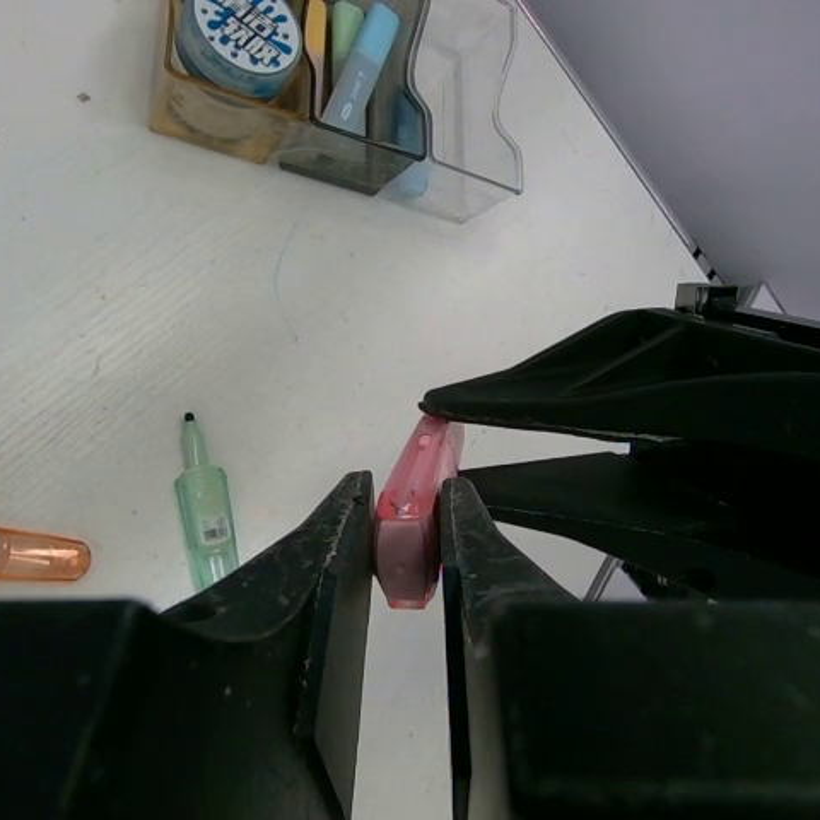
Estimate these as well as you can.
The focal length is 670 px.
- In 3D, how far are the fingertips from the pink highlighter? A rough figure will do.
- 17 mm
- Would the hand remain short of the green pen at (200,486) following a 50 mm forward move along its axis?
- Yes
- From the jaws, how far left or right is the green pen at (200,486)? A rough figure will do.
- Left: 124 mm
